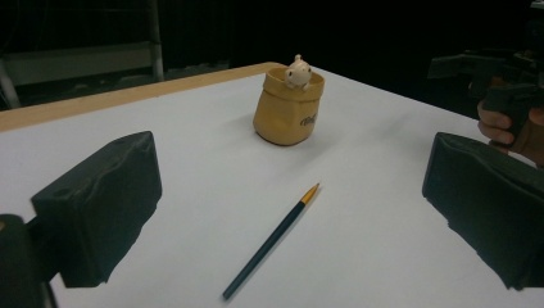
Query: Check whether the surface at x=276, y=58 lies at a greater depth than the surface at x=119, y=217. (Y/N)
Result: Y.
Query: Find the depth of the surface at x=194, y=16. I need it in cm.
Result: 239.5 centimeters.
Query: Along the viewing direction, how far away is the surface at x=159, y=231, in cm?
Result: 21.7 centimeters.
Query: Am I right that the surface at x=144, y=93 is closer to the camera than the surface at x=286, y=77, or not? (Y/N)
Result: N.
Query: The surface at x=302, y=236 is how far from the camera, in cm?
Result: 23.2 centimeters.
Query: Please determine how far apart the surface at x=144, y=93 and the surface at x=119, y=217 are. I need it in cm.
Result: 45.7 centimeters.
